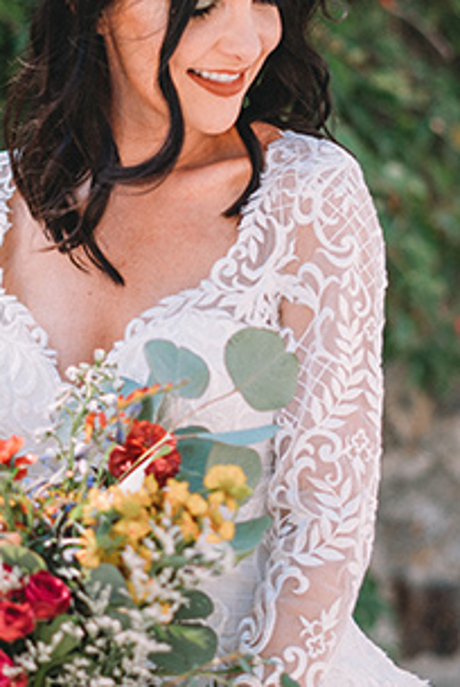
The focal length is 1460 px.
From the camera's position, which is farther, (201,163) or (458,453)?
(458,453)

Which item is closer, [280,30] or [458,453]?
[280,30]

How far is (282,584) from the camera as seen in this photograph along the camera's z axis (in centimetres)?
175

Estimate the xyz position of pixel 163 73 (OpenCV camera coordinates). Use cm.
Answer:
(-9, -35, 188)

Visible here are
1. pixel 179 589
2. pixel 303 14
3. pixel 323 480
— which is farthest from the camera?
pixel 303 14

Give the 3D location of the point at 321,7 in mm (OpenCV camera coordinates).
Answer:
(135, -496, 2131)

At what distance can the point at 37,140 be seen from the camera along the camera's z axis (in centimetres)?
211

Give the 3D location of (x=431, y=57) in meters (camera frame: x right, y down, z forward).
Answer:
(0.54, -0.77, 3.89)

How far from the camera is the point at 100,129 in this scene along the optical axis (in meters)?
2.06

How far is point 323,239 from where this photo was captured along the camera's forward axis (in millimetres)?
1828

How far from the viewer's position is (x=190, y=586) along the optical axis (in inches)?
56.9

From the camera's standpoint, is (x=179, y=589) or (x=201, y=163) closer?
(x=179, y=589)

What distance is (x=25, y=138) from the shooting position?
2134 millimetres

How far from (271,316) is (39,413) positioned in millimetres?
321

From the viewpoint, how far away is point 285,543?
1.77 m

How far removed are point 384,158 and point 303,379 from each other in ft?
6.01

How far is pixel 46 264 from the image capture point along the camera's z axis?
2010 mm

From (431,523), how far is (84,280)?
2148mm

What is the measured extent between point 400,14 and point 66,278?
6.49 feet

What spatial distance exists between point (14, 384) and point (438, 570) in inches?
89.4

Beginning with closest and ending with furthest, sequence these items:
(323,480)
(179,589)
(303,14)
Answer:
(179,589)
(323,480)
(303,14)

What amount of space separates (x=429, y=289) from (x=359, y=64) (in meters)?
0.59

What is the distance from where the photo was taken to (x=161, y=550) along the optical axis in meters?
1.43
